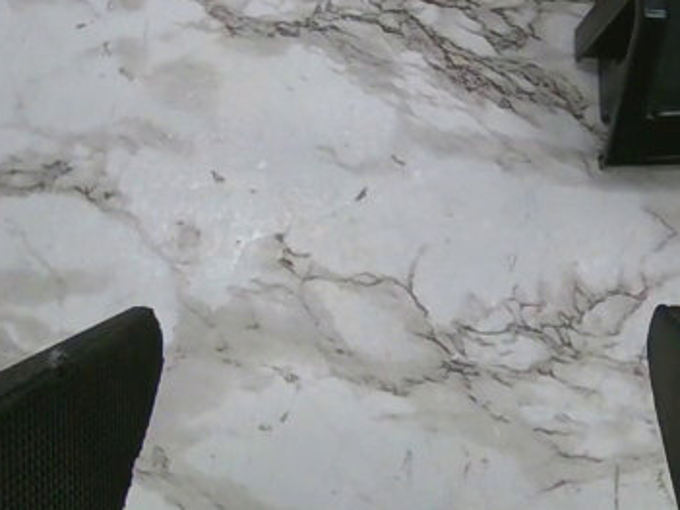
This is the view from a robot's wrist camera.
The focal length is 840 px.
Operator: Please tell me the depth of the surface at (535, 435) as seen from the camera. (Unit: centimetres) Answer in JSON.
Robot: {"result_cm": 32.1}
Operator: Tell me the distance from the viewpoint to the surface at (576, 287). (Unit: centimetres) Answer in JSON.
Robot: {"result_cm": 32.6}
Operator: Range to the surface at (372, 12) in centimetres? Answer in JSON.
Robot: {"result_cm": 33.8}
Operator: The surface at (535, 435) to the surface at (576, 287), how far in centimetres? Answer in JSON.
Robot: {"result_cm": 6.0}
